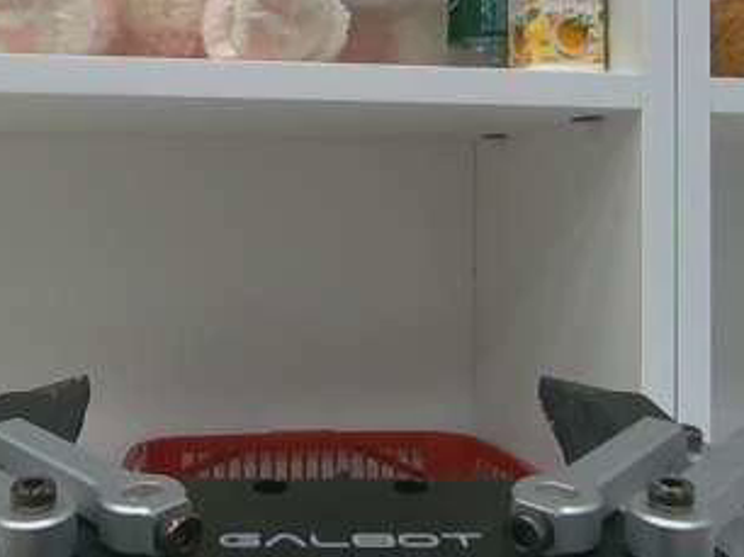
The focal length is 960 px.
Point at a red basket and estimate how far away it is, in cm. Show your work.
Position in the image: (295, 456)
Edges: (127, 456), (511, 456)
Size in the image = 511 - 127 = 384 px
Real size ~ 25.2 cm
Depth = focal length * real size / size in the image = 960 * 25.2 / 384 = 63.0 cm
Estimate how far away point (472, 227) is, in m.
0.703
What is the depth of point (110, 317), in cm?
66.6
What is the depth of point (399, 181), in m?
0.696
